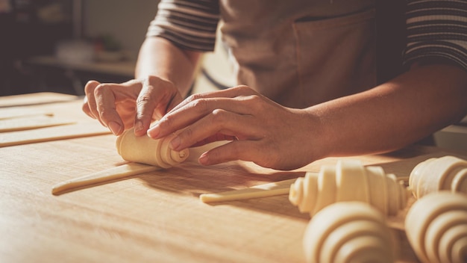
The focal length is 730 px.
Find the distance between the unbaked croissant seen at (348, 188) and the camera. 26.1 in
